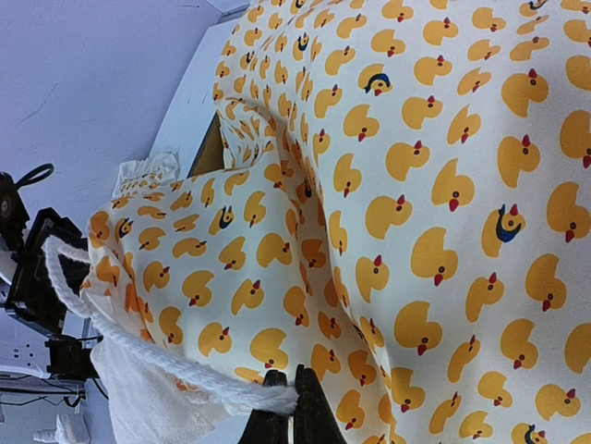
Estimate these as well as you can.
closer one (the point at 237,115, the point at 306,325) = the point at 306,325
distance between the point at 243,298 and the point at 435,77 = 12 cm
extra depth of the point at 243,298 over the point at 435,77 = 2 cm
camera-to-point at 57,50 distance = 44 cm
